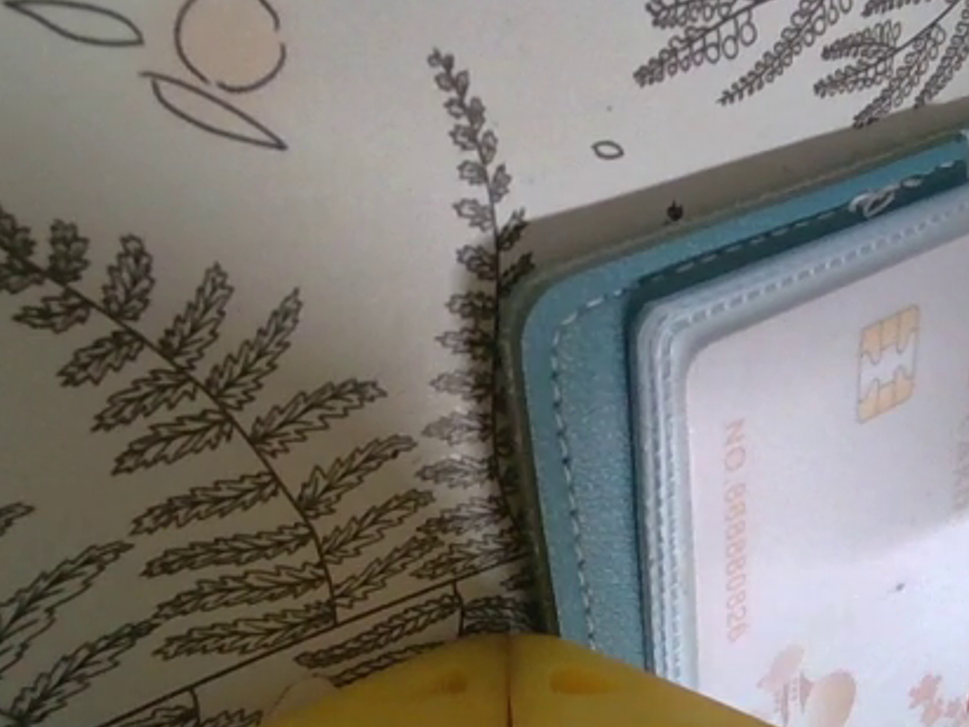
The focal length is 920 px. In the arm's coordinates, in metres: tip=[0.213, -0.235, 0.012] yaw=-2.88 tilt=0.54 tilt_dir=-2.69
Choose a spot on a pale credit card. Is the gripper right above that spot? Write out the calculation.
Pale credit card: at (861, 422)
Going straight down, the gripper lands at: (500, 667)
Gap right in the image ≈ 0.037 m
Gap up in the image ≈ 0.023 m
Image right, in the arm's axes = (cos(yaw), sin(yaw)) = (cos(-2.88), sin(-2.88)) = (-0.966, -0.259)
Image up, in the arm's axes = (-sin(yaw), cos(yaw)) = (0.259, -0.966)
Move = gap right * image right + gap up * image up = 0.037 * (-0.966, -0.259) + 0.023 * (0.259, -0.966) = (-0.030, -0.032) m
Goal = tip + move = (0.213, -0.235) + (-0.030, -0.032) = (0.183, -0.267) m
Distance to move = sqrt((-0.030)^2 + (-0.032)^2) = 0.044 m
Lined up (within 0.02 m)? 0.044 >= 0.02, so no
